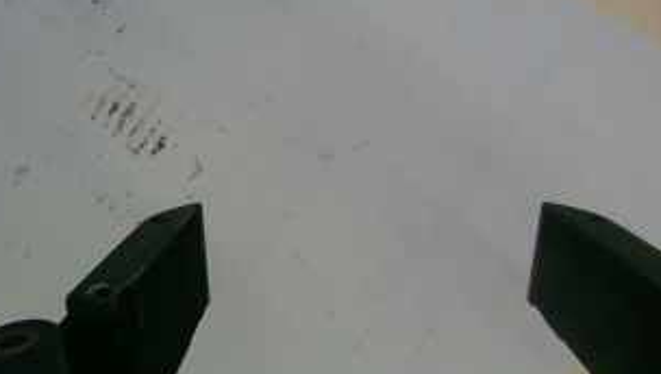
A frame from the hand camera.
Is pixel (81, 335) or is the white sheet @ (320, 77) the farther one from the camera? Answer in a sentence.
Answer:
From the camera's viewpoint, the farther of pixel (81, 335) and the white sheet @ (320, 77) is the white sheet @ (320, 77).
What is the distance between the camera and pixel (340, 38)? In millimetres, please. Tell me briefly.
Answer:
Measured from the camera, pixel (340, 38) is 342 mm away.
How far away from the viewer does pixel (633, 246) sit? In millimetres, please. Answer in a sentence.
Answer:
Relative to the camera, pixel (633, 246) sits at a depth of 80 mm.
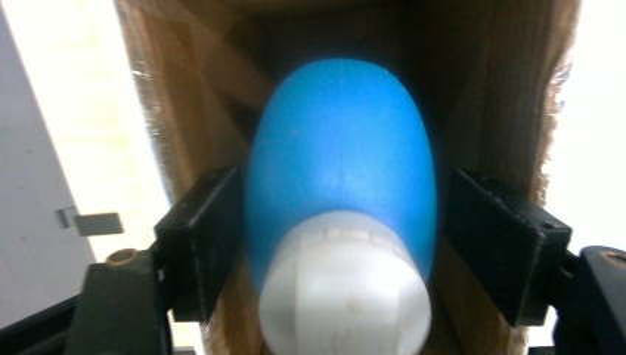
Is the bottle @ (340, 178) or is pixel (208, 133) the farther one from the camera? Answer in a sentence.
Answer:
From the camera's viewpoint, the farther of the bottle @ (340, 178) and pixel (208, 133) is pixel (208, 133).
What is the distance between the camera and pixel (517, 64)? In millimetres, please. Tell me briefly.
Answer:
Measured from the camera, pixel (517, 64) is 86 mm away.
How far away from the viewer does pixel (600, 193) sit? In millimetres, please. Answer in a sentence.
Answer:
Relative to the camera, pixel (600, 193) sits at a depth of 243 mm.
